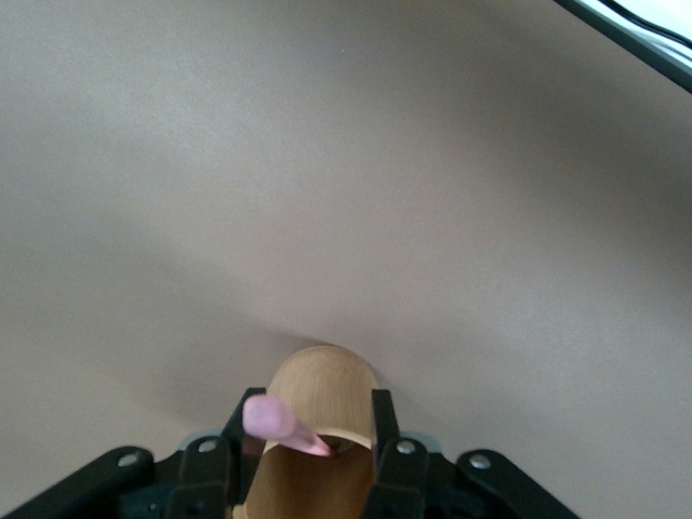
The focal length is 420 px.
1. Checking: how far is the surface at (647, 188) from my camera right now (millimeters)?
290 mm.
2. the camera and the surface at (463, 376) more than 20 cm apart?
Yes
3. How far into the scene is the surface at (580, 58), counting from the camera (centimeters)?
The surface at (580, 58) sits about 28.1 cm away.
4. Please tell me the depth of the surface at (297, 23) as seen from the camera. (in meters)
It's roughly 0.273 m from the lens.
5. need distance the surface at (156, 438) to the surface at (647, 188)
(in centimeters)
Looks like 38.6 cm.
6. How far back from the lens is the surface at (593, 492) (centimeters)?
30.6 cm or so.
